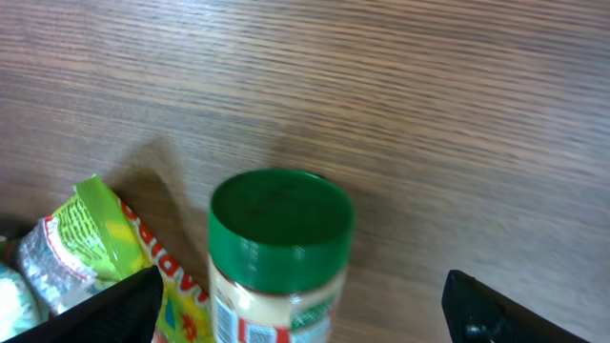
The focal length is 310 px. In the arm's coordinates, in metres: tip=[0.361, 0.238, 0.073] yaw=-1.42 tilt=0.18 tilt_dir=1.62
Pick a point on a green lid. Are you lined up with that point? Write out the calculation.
Green lid: pixel (282, 215)
Where the gripper would land: (315, 231)
Offset right in the picture ≈ -0.015 m
Offset up in the picture ≈ 0.000 m
Picture right, in the arm's axes = (cos(yaw), sin(yaw)) = (cos(-1.42), sin(-1.42)) = (0.150, -0.989)
Picture up, in the arm's axes = (-sin(yaw), cos(yaw)) = (0.989, 0.150)
Move = offset right × picture right + offset up × picture up = -0.015 × (0.150, -0.989) + 0.000 × (0.989, 0.150) = (-0.002, 0.015) m
Goal = tip + move = (0.361, 0.238) + (-0.002, 0.015) = (0.359, 0.253) m
Distance to move = √((-0.002)² + 0.015²) = 0.015 m
Lined up (within 0.02 m)? 0.015 < 0.02, so yes
